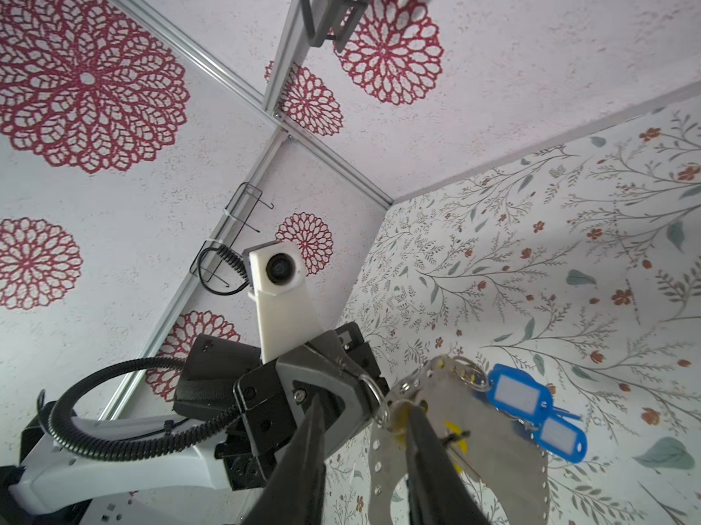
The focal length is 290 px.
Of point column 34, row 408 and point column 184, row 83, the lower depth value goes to point column 34, row 408.
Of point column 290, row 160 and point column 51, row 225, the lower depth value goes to point column 51, row 225.
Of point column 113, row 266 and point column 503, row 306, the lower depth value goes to point column 503, row 306.
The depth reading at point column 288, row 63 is 584mm.
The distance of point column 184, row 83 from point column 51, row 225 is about 408mm.
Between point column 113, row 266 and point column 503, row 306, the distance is 780mm.
